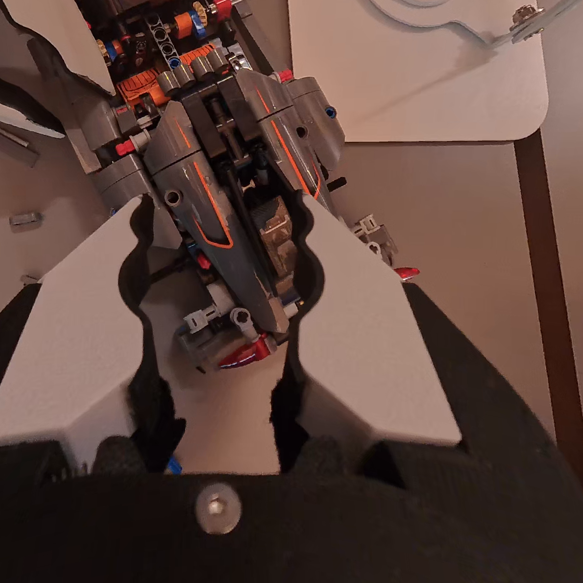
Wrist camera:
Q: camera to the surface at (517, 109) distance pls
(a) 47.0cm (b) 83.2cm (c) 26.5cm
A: c
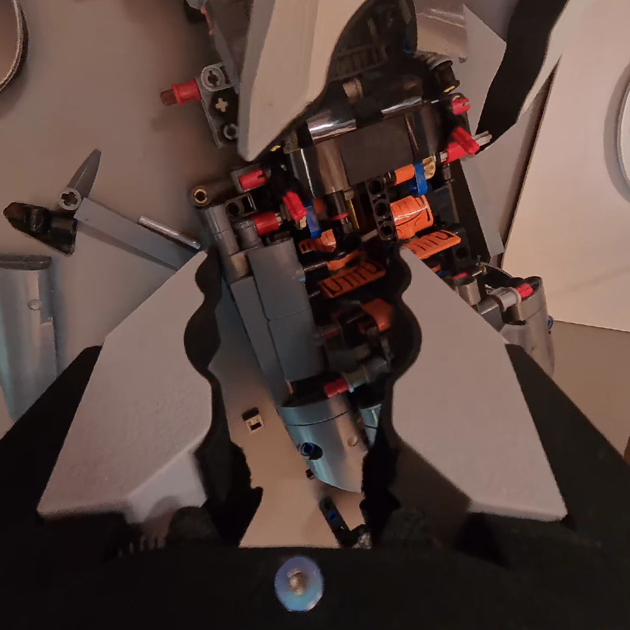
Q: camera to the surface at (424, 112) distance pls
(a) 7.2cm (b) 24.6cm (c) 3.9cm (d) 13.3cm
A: d
